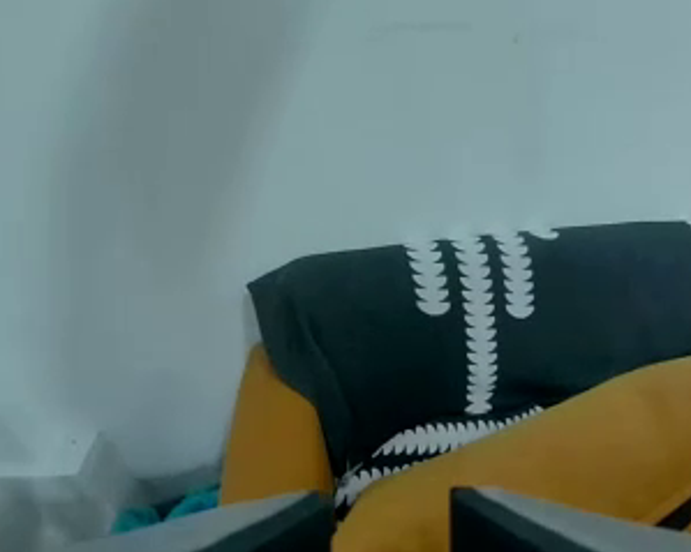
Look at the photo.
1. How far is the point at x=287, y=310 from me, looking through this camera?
It's about 435mm away.
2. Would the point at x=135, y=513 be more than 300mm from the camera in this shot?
yes
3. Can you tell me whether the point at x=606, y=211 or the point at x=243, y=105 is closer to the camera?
Going with the point at x=243, y=105.
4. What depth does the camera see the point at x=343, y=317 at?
Somewhere near 439mm.
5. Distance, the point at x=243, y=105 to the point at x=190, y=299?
Around 267mm.
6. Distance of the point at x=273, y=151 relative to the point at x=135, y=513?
It comes to 638mm.
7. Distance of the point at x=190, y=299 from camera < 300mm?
no
